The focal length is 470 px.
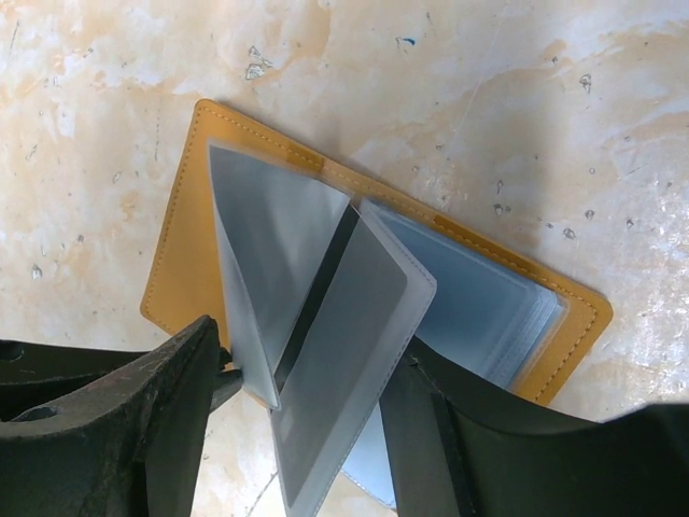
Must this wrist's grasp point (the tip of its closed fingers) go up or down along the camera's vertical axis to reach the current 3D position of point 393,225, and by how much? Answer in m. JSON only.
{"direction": "up", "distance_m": 0.032}

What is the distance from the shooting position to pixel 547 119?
0.14 meters

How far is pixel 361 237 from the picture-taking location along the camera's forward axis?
5.81 inches

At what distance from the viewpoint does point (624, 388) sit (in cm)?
14.4

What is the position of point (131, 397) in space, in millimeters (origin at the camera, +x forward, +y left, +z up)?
(78, 37, -24)

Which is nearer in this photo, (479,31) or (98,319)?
(479,31)

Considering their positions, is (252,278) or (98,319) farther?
(98,319)

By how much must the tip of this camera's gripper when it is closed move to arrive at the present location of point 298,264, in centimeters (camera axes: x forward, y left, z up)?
(1.1, 0.1, 1.9)

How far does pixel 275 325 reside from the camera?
0.520ft

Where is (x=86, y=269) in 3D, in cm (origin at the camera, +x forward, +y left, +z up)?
(22.6, 13.1, -0.6)

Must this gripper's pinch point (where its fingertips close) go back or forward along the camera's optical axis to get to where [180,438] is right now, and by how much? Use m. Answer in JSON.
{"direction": "back", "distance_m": 0.047}

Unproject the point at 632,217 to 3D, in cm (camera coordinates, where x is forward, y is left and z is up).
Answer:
(13.6, -8.0, 1.2)

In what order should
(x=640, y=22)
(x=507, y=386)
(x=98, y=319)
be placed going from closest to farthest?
(x=640, y=22) < (x=507, y=386) < (x=98, y=319)

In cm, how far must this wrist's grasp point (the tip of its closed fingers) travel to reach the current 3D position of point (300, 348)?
1.6

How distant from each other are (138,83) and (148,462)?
17.0cm

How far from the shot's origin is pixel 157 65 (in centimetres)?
19.0

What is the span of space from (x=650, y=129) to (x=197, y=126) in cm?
15.4

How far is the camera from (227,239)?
147mm

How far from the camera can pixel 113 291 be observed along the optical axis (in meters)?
0.22

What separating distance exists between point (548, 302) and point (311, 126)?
0.10 meters

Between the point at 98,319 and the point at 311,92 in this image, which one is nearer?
the point at 311,92

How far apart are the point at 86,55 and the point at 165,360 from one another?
17.5 cm

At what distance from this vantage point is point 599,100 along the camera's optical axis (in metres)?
0.14

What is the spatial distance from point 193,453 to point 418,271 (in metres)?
0.07

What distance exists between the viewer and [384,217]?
157 millimetres

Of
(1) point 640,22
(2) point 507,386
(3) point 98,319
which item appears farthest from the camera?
(3) point 98,319

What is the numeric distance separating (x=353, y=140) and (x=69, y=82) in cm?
14.8
